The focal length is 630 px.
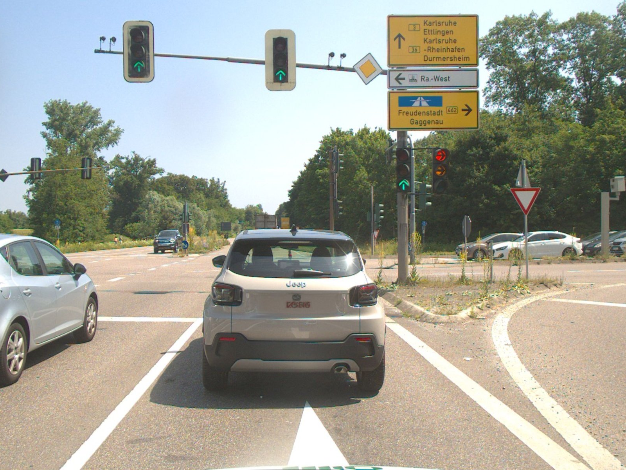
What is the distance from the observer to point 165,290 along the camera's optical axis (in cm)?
1669

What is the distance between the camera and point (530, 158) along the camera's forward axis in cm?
5427

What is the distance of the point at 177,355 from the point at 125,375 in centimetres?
113

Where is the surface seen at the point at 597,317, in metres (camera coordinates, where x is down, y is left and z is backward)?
(1.45, -5.23, -11.75)

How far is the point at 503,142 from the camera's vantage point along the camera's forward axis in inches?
2211

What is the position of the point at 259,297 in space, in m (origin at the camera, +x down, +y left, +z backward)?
(0.53, 0.47, -5.55)

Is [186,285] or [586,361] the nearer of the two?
[586,361]

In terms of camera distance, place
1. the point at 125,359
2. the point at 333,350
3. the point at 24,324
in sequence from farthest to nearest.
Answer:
1. the point at 125,359
2. the point at 24,324
3. the point at 333,350

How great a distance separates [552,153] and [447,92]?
4405 centimetres

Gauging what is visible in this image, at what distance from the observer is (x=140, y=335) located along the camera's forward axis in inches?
363

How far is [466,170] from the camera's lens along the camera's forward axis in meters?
55.2

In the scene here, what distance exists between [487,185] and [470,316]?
45057 mm

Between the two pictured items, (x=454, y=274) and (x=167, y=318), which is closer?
(x=167, y=318)

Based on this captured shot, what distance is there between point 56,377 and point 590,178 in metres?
53.6

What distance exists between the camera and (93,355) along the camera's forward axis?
25.5 ft

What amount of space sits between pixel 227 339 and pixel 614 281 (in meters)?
16.4

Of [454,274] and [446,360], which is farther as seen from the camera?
[454,274]

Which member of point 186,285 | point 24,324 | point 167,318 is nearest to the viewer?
point 24,324

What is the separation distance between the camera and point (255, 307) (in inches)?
219

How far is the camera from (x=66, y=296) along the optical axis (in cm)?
748

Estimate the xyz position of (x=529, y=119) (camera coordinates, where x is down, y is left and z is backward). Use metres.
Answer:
(-10.17, -20.02, -58.86)

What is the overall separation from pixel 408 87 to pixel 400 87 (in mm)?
222

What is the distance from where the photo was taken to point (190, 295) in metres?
15.5
